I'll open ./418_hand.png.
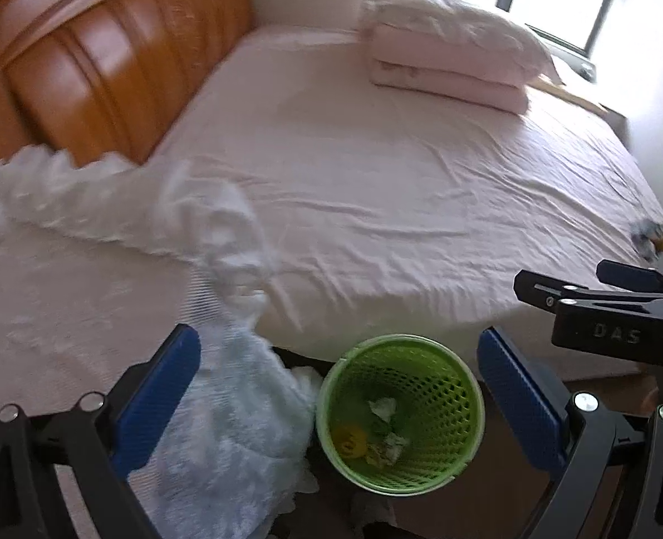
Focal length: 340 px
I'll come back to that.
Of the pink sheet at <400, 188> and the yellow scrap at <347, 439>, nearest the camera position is the yellow scrap.
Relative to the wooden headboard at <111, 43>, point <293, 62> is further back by 60.5cm.
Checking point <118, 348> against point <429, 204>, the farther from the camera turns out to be point <429, 204>.
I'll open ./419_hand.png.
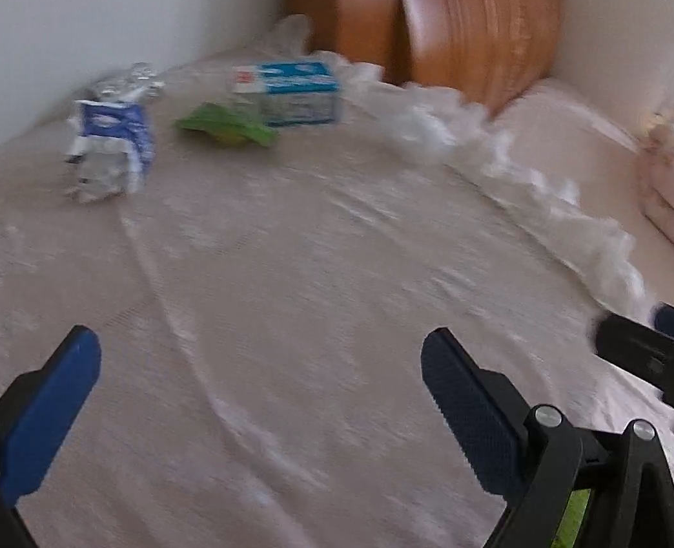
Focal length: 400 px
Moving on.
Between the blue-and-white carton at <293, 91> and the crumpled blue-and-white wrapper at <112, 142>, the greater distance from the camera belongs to the blue-and-white carton.
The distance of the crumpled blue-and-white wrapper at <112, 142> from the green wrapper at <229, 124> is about 10.5cm.
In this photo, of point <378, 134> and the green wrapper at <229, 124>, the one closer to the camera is the green wrapper at <229, 124>.
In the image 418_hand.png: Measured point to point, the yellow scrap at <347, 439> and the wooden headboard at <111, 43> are 101.2cm apart.
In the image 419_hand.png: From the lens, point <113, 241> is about 27.0cm away.
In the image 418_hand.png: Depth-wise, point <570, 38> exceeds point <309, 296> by 109.0cm.
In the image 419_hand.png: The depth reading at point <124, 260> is 26.3cm.
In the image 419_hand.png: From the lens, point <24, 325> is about 21.5cm away.
